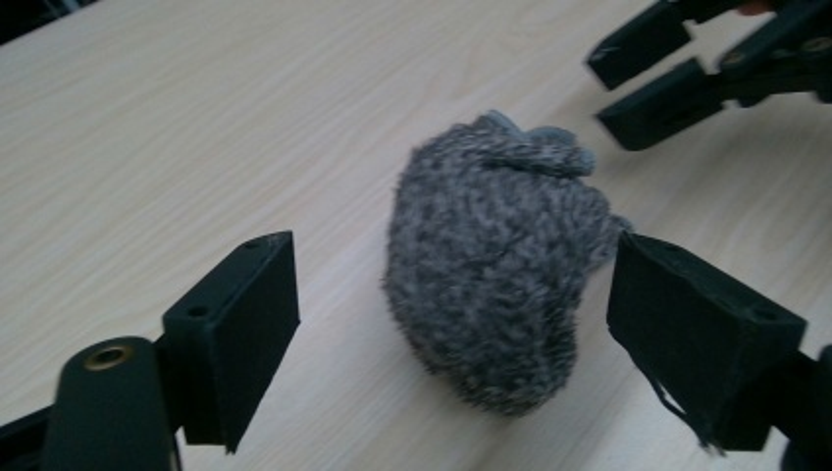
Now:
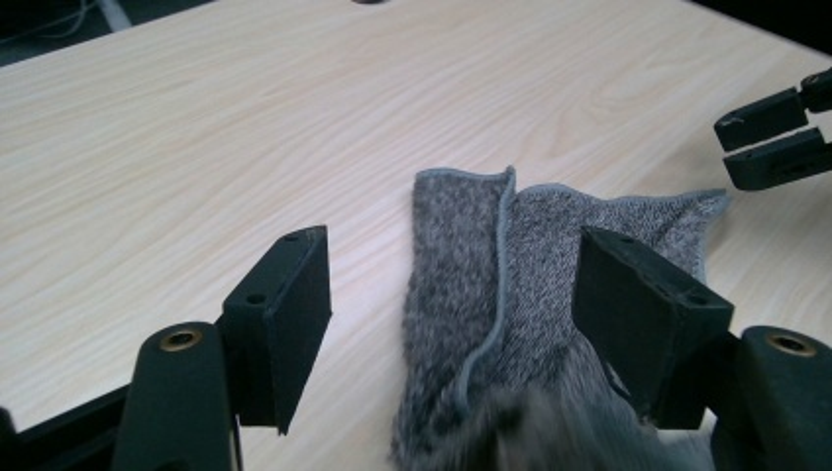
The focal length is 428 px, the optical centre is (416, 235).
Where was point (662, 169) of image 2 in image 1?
[583, 92]
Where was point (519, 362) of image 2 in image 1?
moved
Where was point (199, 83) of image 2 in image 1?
[92, 78]
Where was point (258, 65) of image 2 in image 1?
[154, 50]
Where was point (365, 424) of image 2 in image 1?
hidden
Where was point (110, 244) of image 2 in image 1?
out of view
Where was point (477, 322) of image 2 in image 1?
moved
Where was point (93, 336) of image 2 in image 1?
out of view
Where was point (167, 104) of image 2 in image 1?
[58, 104]
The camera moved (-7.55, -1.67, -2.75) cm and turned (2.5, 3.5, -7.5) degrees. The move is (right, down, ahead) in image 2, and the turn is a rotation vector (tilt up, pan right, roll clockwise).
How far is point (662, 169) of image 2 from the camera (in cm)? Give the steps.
In image 1: (583, 92)
Lens distortion: small
Without the rotation = (583, 92) rotated by (-2.5, -3.5, 7.5) degrees = (567, 136)
Shift in x = 567 - 662 = -95 px
Pixels from centre = 567 - 416 = 151 px
Depth = (focal length * move right - pixels from centre * move ahead) / shift = (428 * (-7.55) - 151 * (-2.75)) / (-95) = (-3231.4 - (-415.25)) / (-95) = -2816.15 / (-95) = 29.6 cm
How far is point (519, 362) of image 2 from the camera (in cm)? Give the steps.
In image 1: it moved, so can't triangulate
Depth: about 20.4 cm
